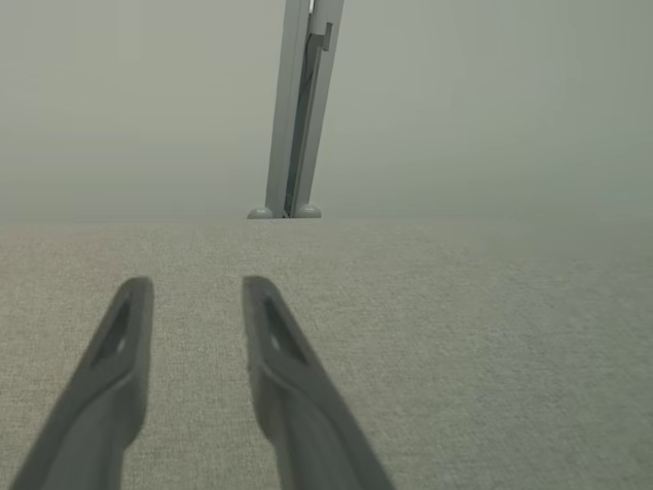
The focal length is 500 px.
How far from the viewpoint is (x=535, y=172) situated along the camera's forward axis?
0.87 m

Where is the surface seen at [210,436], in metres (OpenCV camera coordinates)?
(-0.057, 0.096, 0.244)

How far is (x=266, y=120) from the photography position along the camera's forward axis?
716 millimetres

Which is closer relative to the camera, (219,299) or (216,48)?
(219,299)

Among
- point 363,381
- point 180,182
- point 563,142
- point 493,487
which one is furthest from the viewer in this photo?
point 563,142

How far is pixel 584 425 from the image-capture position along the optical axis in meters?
0.30

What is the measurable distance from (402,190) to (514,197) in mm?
182

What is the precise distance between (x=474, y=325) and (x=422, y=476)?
5.34 inches

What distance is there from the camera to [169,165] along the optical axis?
710mm

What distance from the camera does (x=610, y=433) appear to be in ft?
0.98

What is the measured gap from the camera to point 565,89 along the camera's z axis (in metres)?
0.81

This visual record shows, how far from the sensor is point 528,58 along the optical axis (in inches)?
30.24

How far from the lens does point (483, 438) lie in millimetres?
279

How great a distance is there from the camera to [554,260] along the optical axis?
1.554ft

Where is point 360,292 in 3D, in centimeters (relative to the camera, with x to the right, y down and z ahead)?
(2.3, 3.4, 37.9)

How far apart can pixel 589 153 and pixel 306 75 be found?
1.496 feet

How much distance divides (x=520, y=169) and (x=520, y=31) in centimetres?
20.6

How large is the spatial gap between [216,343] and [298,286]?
89 millimetres

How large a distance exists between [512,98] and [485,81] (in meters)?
0.05

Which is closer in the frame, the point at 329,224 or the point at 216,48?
the point at 329,224

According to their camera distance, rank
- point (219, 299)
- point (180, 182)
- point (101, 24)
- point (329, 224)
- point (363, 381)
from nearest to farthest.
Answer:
point (363, 381) < point (219, 299) < point (329, 224) < point (101, 24) < point (180, 182)

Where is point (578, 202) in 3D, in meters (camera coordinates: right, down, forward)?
(0.393, -0.068, 0.914)

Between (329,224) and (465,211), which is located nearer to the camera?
(329,224)
